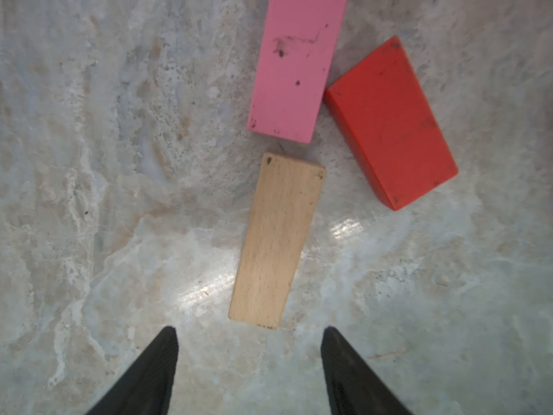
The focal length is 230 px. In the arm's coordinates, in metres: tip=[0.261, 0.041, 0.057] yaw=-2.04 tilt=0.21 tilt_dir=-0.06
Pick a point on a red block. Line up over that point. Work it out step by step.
Red block: at (390, 121)
Going straight down, the gripper lands at: (258, 286)
Gap right in the image ≈ 0.055 m
Gap up in the image ≈ 0.081 m
Image right, in the arm's axes = (cos(yaw), sin(yaw)) = (cos(-2.04), sin(-2.04)) = (-0.452, -0.892)
Image up, in the arm's axes = (-sin(yaw), cos(yaw)) = (0.892, -0.452)
Move = gap right * image right + gap up * image up = 0.055 * (-0.452, -0.892) + 0.081 * (0.892, -0.452) = (0.047, -0.086) m
Target = tip + move = (0.261, 0.041) + (0.047, -0.086) = (0.308, -0.045) m
Length of the move = sqrt(0.047^2 + (-0.086)^2) = 0.098 m
Lined up before the move (within 0.02 m)? 0.098 >= 0.02, so no
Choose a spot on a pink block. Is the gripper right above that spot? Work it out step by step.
Pink block: at (295, 68)
Going straight down, the gripper lands at: (258, 286)
Gap right in the image ≈ 0.014 m
Gap up in the image ≈ 0.100 m
Image right, in the arm's axes = (cos(yaw), sin(yaw)) = (cos(-2.04), sin(-2.04)) = (-0.452, -0.892)
Image up, in the arm's axes = (-sin(yaw), cos(yaw)) = (0.892, -0.452)
Move = gap right * image right + gap up * image up = 0.014 * (-0.452, -0.892) + 0.100 * (0.892, -0.452) = (0.083, -0.058) m
Target = tip + move = (0.261, 0.041) + (0.083, -0.058) = (0.344, -0.017) m
Length of the move = sqrt(0.083^2 + (-0.058)^2) = 0.101 m
Lined up (within 0.02 m)? 0.101 >= 0.02, so no
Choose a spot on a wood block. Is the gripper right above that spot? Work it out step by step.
Wood block: at (277, 240)
Going straight down, the gripper lands at: (258, 286)
Gap right in the image ≈ 0.010 m
Gap up in the image ≈ 0.026 m
Image right, in the arm's axes = (cos(yaw), sin(yaw)) = (cos(-2.04), sin(-2.04)) = (-0.452, -0.892)
Image up, in the arm's axes = (-sin(yaw), cos(yaw)) = (0.892, -0.452)
Move = gap right * image right + gap up * image up = 0.010 * (-0.452, -0.892) + 0.026 * (0.892, -0.452) = (0.019, -0.021) m
Target = tip + move = (0.261, 0.041) + (0.019, -0.021) = (0.280, 0.020) m
Length of the move = sqrt(0.019^2 + (-0.021)^2) = 0.028 m
Lined up (within 0.02 m)? 0.028 >= 0.02, so no
